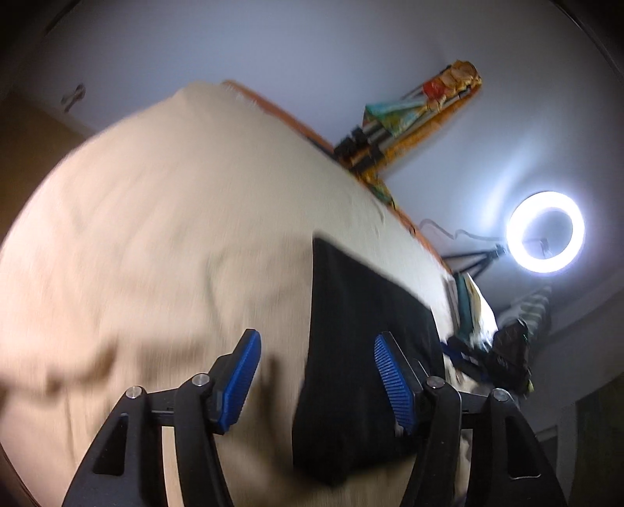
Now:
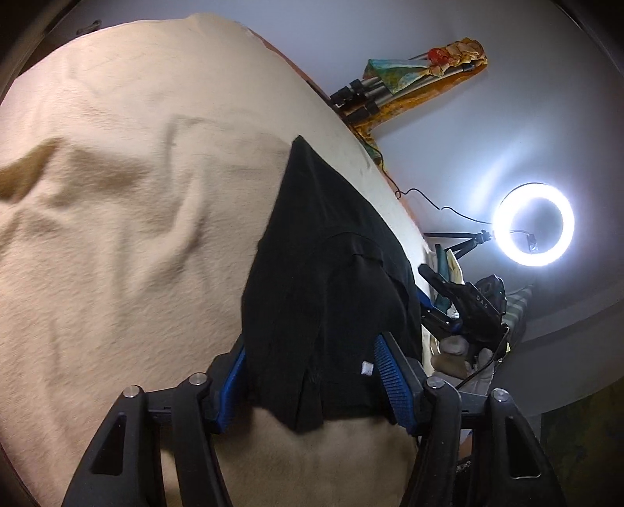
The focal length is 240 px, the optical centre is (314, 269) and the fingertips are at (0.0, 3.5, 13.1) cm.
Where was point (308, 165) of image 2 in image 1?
[332, 268]
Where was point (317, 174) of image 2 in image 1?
[340, 274]
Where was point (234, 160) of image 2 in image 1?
[269, 285]
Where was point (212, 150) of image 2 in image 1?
[248, 285]
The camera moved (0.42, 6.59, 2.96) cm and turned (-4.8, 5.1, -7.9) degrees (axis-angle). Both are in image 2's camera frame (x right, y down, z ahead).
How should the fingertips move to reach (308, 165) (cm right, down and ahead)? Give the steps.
Same point in image 1: (332, 268)
Lens distortion: too large to triangulate
Depth ≈ 19.2 cm
Right of the camera ≈ -0.5 cm
Down from the camera ≈ -8.9 cm
From the fingertips = (right, down, depth) - fingertips = (-0.5, -8.9, 19.2) - (0.0, 3.5, 13.1) = (-0.5, -12.4, 6.1) cm
Is that point where the fingertips would close? no
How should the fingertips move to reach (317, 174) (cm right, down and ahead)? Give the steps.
Same point in image 1: (340, 274)
Lens distortion: small
With the camera's turn undone = (340, 274) rotated by (4.8, -5.1, 7.9) degrees = (319, 256)
Disparity in y = 256 - 174 = 82 px
Pixels from centre = 256 - 269 = -13 px
Depth = (focal length * move down - pixels from centre * move ahead) / disparity = (240 * 6.59 - (-13) * 2.96) / 82 = (1581.6 - (-38.48)) / 82 = 1620.08 / 82 = 19.8 cm
Right of the camera ≈ 0.2 cm
Down from the camera ≈ -8.3 cm
From the fingertips = (right, down, depth) - fingertips = (0.2, -8.3, 19.8) - (0.0, 3.5, 13.1) = (0.2, -11.8, 6.7) cm
Is that point where the fingertips would close? no
